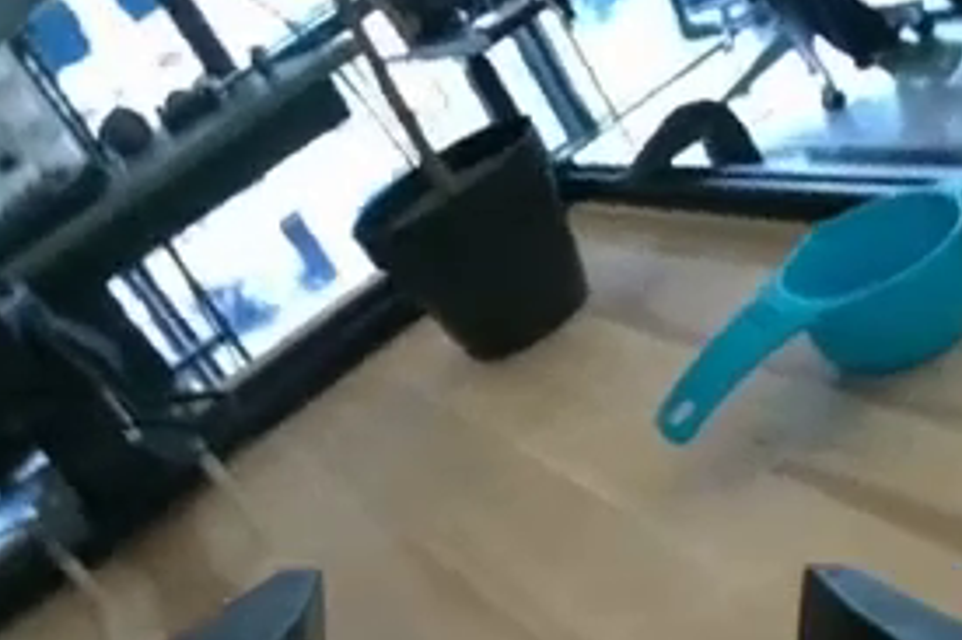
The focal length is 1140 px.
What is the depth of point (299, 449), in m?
0.701
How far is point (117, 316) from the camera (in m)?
1.166
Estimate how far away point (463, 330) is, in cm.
63.3
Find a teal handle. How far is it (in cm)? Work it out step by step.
Position in the image: (764, 326)
Edge pixels: (658, 431), (784, 309)
Span in the image = sqrt((784 - 658)^2 + (431 - 309)^2) = 175 px
Actual span ≈ 6.4 cm
Distance = focal length * actual span / span in the image = 1140 * 6.4 / 175 = 41.7 cm
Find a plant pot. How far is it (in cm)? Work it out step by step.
Position in the image: (474, 253)
Edge pixels: (447, 189), (544, 339)
Span in the image = sqrt((544 - 447)^2 + (339 - 189)^2) = 179 px
Actual span ≈ 9.9 cm
Distance = focal length * actual span / span in the image = 1140 * 9.9 / 179 = 63.1 cm
